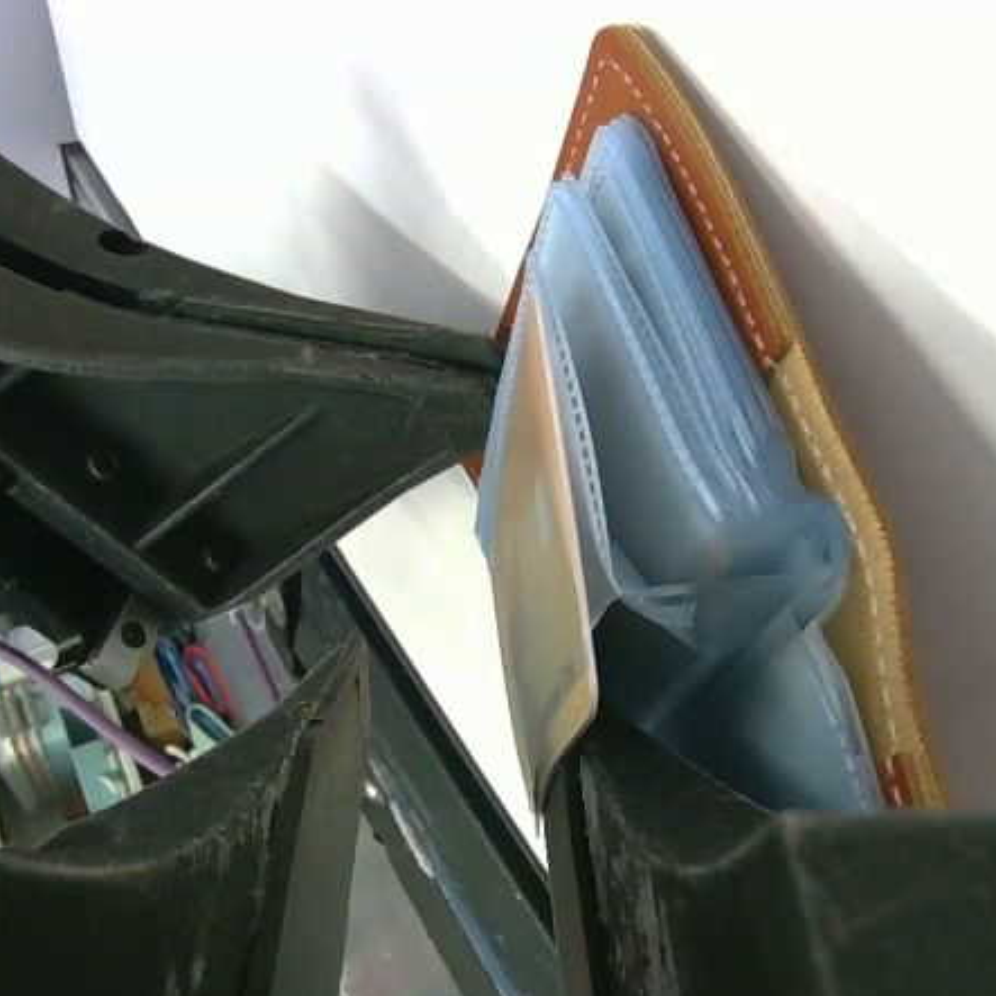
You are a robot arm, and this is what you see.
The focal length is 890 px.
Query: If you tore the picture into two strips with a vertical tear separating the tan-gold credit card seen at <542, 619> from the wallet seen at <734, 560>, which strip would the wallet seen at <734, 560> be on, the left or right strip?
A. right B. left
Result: A
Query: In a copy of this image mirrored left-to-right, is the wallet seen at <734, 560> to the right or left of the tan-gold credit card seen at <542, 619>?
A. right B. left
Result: B
